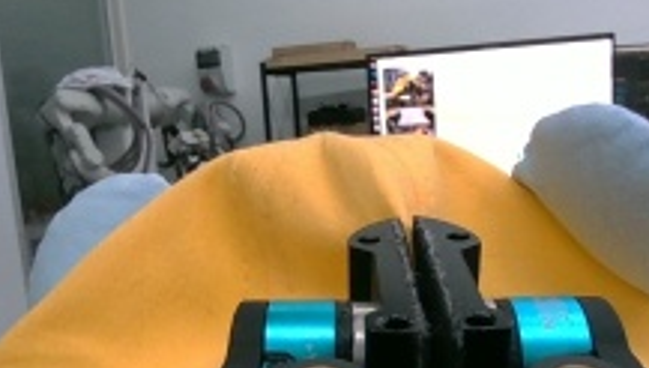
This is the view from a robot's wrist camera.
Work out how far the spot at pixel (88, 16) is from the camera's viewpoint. 3.522 meters
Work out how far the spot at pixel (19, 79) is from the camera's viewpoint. 3.092 meters
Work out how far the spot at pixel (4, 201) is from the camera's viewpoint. 2.229 meters
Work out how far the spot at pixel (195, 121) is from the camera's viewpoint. 3.441 meters
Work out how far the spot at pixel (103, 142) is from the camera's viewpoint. 2.954 meters
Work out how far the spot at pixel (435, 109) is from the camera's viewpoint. 1.705 meters
